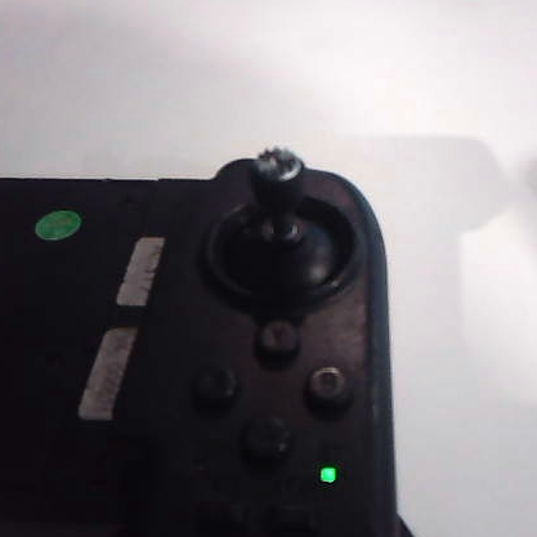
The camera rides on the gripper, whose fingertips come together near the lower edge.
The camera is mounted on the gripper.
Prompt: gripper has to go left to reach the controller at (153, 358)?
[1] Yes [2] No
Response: 1

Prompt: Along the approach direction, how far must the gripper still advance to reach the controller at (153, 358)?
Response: 12 millimeters

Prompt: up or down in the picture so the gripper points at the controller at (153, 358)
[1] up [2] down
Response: 1

